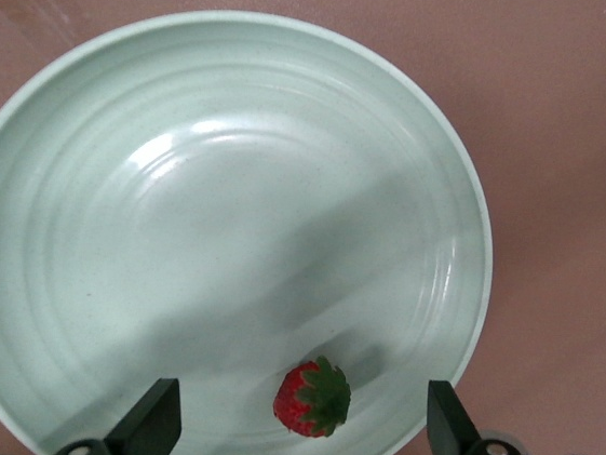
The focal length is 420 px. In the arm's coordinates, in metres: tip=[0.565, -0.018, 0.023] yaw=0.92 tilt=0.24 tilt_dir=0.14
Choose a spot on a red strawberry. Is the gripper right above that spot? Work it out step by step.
Red strawberry: pixel (312, 399)
Spot straight below the gripper: (299, 354)
Gap right in the image ≈ 0.003 m
Gap up in the image ≈ -0.011 m
Image right, in the arm's axes = (cos(yaw), sin(yaw)) = (cos(0.92), sin(0.92)) = (0.606, 0.796)
Image up, in the arm's axes = (-sin(yaw), cos(yaw)) = (-0.796, 0.606)
Move = gap right × image right + gap up × image up = 0.003 × (0.606, 0.796) + (-0.011) × (-0.796, 0.606) = (0.011, -0.004) m
Target = tip + move = (0.565, -0.018) + (0.011, -0.004) = (0.576, -0.022) m
Length of the move = √(0.011² + (-0.004)²) = 0.012 m
Lined up (within 0.02 m)? 0.012 < 0.02, so yes
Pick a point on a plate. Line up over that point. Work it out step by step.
Plate: pixel (228, 199)
Spot straight below the gripper: (299, 354)
Gap right in the image ≈ -0.025 m
Gap up in the image ≈ 0.073 m
Image right, in the arm's axes = (cos(yaw), sin(yaw)) = (cos(0.92), sin(0.92)) = (0.606, 0.796)
Image up, in the arm's axes = (-sin(yaw), cos(yaw)) = (-0.796, 0.606)
Move = gap right × image right + gap up × image up = -0.025 × (0.606, 0.796) + 0.073 × (-0.796, 0.606) = (-0.073, 0.024) m
Target = tip + move = (0.565, -0.018) + (-0.073, 0.024) = (0.492, 0.006) m
Length of the move = √((-0.073)² + 0.024²) = 0.077 m
Already lined up (within 0.02 m)? 0.077 ≥ 0.02, so no
